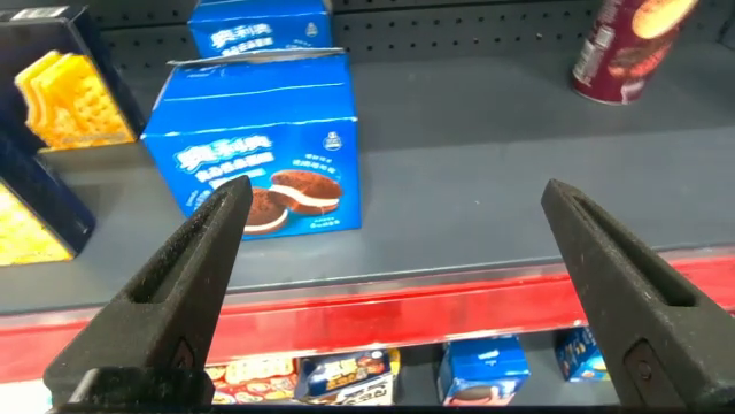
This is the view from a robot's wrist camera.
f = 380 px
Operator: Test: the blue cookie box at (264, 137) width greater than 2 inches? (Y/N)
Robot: Y
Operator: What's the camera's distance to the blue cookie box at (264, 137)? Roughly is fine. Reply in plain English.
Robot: Seen from the camera, the blue cookie box at (264, 137) lies at a depth of 19 centimeters.
